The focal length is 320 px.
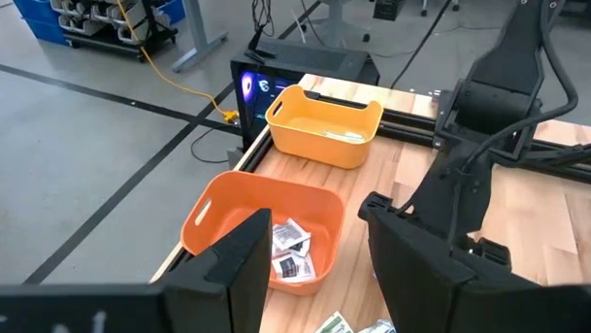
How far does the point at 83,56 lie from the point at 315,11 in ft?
7.299

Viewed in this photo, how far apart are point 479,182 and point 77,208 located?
1.855m

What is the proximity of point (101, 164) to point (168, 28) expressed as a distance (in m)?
1.607

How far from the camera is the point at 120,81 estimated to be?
2475 millimetres

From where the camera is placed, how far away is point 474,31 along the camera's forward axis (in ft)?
9.921

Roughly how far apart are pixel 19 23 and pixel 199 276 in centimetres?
456.3

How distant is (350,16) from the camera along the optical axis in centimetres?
328.2

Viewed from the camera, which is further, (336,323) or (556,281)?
(556,281)

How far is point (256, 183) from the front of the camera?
48.3cm

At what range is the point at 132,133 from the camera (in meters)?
2.016

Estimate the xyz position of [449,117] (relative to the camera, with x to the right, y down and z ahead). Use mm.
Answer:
(158, -50, 322)

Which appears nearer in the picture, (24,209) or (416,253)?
(416,253)

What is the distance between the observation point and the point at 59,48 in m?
2.903

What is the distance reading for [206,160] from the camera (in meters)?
1.830

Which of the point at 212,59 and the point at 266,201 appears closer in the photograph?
the point at 266,201

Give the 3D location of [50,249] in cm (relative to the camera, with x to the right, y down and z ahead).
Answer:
(-113.2, 38.6, 142.7)

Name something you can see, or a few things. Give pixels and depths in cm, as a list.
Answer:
- orange bin (213, 211): 47.8 cm

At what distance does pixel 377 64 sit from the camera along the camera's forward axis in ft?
8.533
